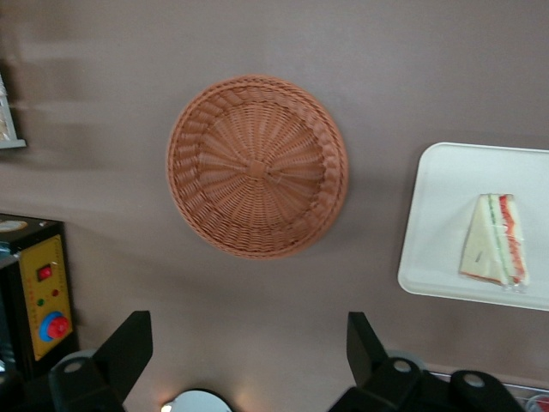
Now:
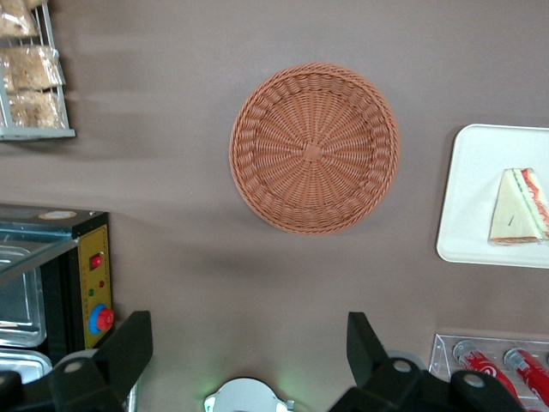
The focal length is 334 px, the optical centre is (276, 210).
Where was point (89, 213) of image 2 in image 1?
[40, 223]
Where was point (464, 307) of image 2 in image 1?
[430, 342]
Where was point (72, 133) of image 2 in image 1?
[22, 143]
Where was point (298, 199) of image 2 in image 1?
[246, 219]
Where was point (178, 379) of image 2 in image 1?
[138, 385]
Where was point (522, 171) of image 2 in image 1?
[501, 197]
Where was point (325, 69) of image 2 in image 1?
[263, 82]
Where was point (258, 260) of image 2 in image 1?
[209, 277]
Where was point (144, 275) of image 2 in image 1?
[100, 284]
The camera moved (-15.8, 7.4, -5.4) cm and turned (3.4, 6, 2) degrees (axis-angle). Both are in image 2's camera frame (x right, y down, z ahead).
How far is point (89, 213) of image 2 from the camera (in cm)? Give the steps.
Same point in image 1: (40, 223)
Lens distortion: small
With the camera's turn undone = (40, 223) rotated by (-3.4, -6, -2) degrees = (-17, 255)
Disparity in x = -17 - 89 = -106 px
Pixels from centre = -17 - 276 = -293 px
Depth = (focal length * move right - pixels from centre * move ahead) / disparity = (334 * (-15.8) - (-293) * (-5.4)) / (-106) = (-5277.2 - 1582.2) / (-106) = -6859.4 / (-106) = 64.7 cm
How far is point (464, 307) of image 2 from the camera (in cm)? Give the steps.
Same point in image 1: (430, 342)
Lens distortion: small
With the camera's turn undone = (430, 342) rotated by (-3.4, -6, -2) degrees = (397, 354)
Disparity in x = 397 - 464 = -67 px
Pixels from centre = 397 - 276 = 121 px
Depth = (focal length * move right - pixels from centre * move ahead) / disparity = (334 * (-15.8) - 121 * (-5.4)) / (-67) = (-5277.2 - (-653.4)) / (-67) = -4623.8 / (-67) = 69.0 cm
